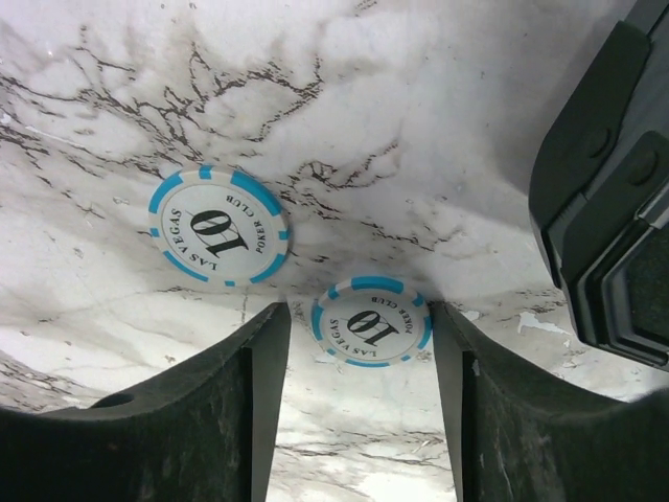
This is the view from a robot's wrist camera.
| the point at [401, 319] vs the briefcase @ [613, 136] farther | The point at [401, 319]. |
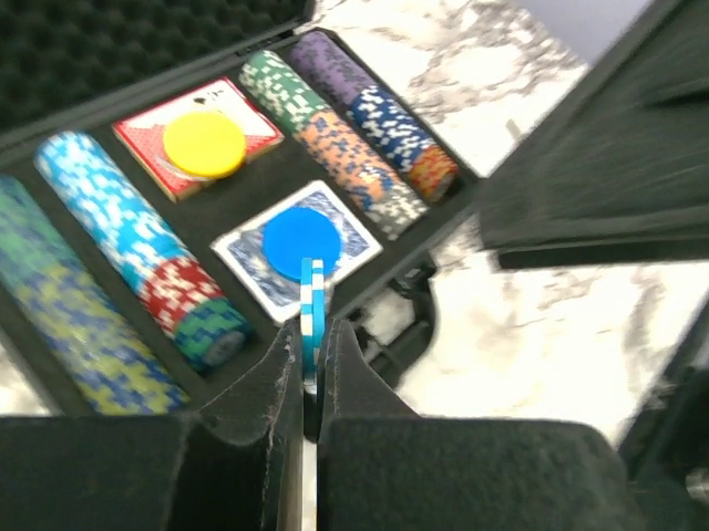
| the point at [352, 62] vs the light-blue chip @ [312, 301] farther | The point at [352, 62]. |
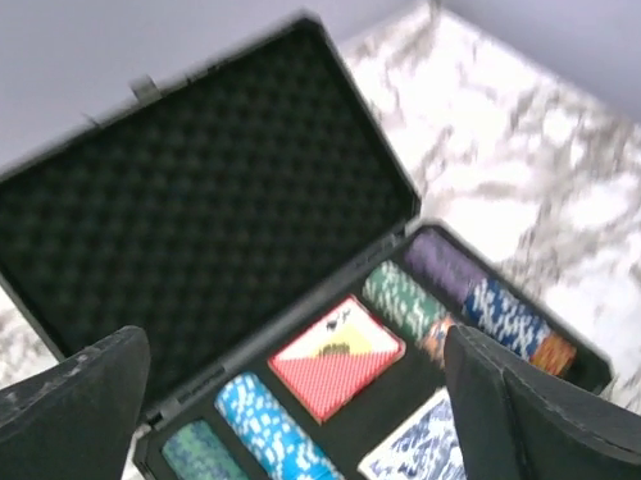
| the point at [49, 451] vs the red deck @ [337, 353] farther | The red deck @ [337, 353]. |
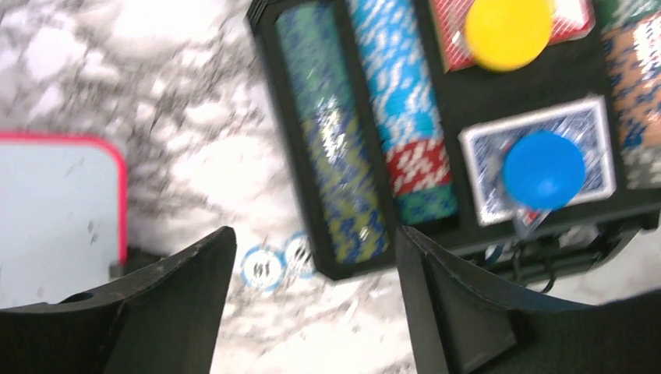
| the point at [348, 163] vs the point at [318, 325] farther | The point at [318, 325]. |
